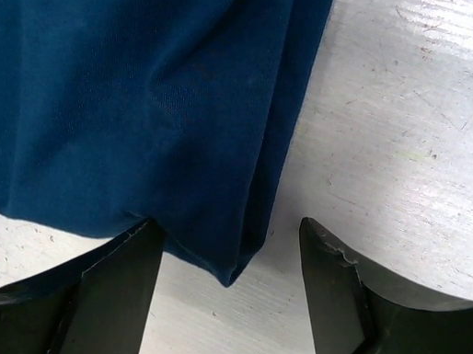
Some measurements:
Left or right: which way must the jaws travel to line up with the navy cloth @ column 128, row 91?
I'm going with left.
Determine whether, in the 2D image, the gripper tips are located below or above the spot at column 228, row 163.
The gripper tips appear below the spot at column 228, row 163 in the 2D image.
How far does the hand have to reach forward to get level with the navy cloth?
31 mm from the fingertips.
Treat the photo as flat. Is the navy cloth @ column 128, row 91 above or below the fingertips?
The navy cloth @ column 128, row 91 appears above the fingertips in the photo.
